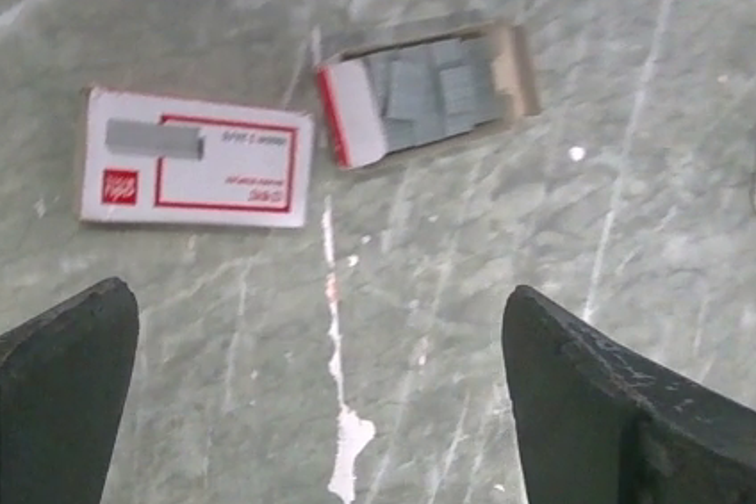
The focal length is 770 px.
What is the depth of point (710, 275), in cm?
36.8
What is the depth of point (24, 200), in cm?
22.1
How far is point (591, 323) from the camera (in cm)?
33.3
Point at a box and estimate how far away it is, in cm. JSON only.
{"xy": [184, 161], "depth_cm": 22.6}
